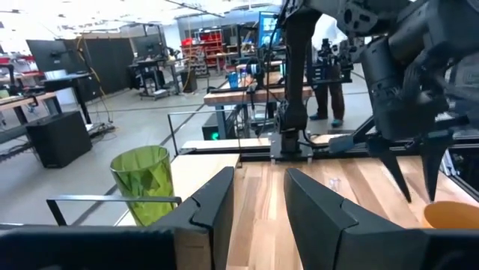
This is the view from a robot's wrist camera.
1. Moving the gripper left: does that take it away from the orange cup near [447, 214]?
yep
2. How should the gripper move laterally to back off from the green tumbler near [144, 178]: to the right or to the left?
right
